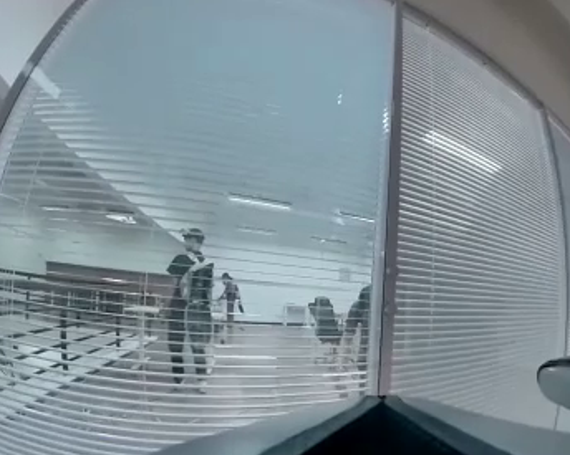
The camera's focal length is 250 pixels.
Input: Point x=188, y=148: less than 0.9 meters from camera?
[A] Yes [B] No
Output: [A] Yes
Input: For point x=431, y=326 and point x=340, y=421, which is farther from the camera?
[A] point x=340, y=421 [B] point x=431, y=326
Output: [B] point x=431, y=326
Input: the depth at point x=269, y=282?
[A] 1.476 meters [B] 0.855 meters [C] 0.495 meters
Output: [C] 0.495 meters
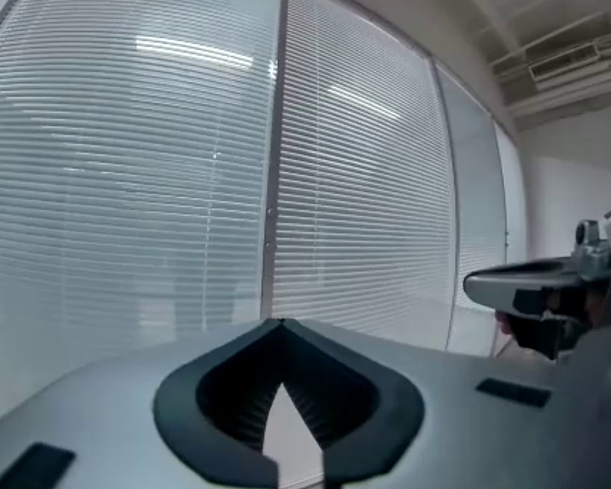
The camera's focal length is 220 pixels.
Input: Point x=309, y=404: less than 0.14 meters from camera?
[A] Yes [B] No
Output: [A] Yes
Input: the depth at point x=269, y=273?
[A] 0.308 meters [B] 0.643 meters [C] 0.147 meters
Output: [A] 0.308 meters
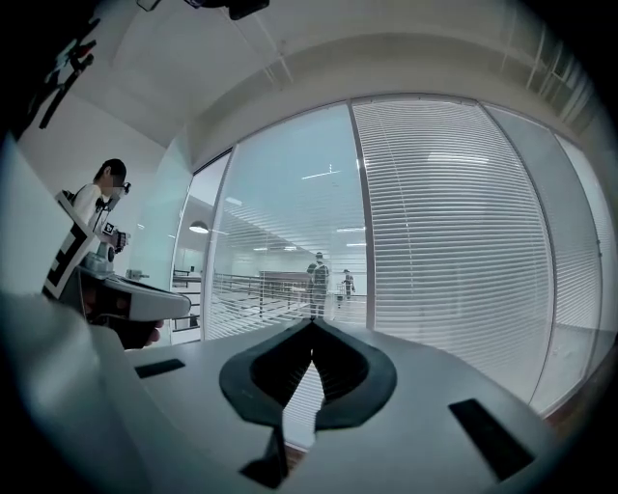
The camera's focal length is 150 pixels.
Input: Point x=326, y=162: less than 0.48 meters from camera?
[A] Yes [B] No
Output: [B] No
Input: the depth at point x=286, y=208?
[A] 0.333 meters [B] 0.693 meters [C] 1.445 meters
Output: [B] 0.693 meters
